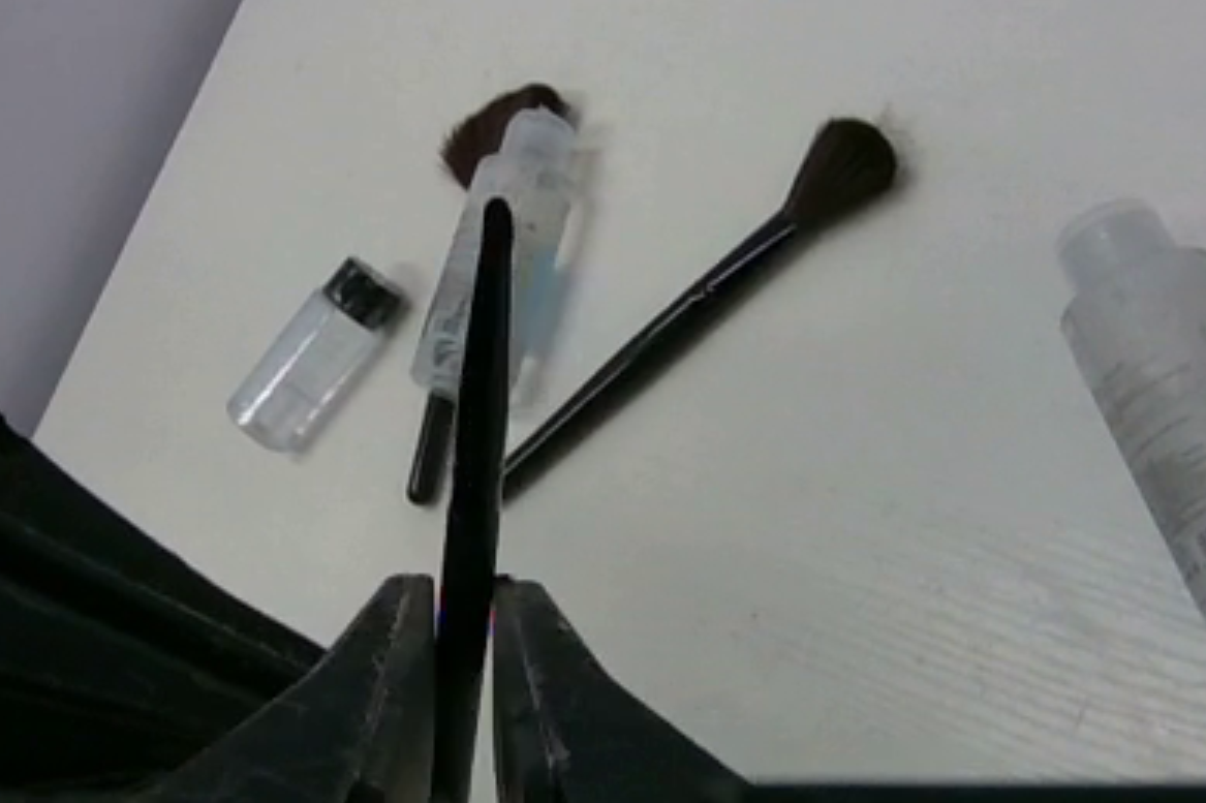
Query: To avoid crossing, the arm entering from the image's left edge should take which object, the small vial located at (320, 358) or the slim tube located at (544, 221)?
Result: the small vial
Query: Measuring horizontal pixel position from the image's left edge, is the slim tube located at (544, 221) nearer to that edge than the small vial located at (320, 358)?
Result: no
